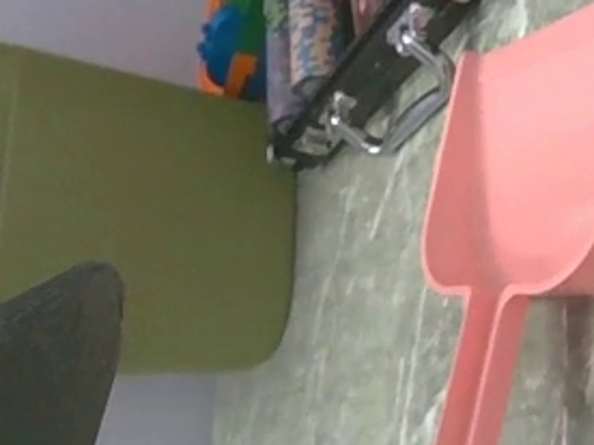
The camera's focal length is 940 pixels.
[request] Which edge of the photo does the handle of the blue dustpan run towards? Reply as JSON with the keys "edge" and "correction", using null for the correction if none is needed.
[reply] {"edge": "bottom", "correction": "The dustpan is pink, not blue."}
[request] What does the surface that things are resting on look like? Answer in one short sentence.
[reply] It is a grey-green surface with pale streaks.
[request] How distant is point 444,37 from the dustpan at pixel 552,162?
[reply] 125 mm
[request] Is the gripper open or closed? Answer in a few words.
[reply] Can't tell; only one finger shows
